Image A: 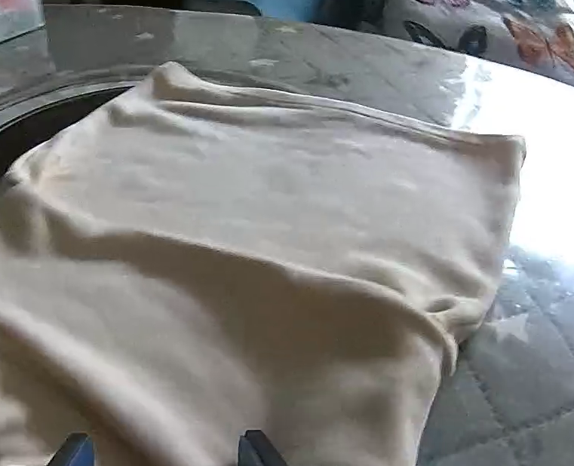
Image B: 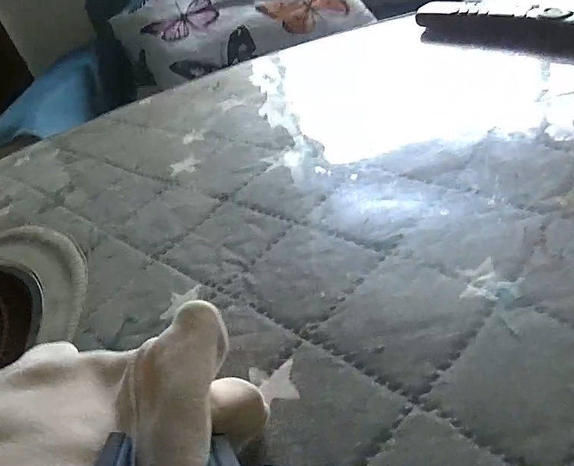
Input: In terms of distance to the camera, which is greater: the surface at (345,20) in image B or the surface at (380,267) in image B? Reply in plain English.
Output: When the surface at (345,20) in image B and the surface at (380,267) in image B are compared by camera distance, the farther is the surface at (345,20) in image B.
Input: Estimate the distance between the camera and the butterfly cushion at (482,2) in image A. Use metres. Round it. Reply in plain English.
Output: The distance from the camera to the butterfly cushion at (482,2) in image A comes out to 1.38 meters.
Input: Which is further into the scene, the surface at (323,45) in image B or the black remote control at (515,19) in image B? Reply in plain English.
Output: Of the pair the surface at (323,45) in image B and the black remote control at (515,19) in image B, the one farther out is the surface at (323,45) in image B.
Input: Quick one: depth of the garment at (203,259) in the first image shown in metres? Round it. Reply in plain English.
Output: The depth at the garment at (203,259) in the first image shown is 0.22 meters.
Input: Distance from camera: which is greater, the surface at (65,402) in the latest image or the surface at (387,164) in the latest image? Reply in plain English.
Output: Out of the surface at (65,402) in the latest image and the surface at (387,164) in the latest image, the one further from the camera is the surface at (387,164) in the latest image.
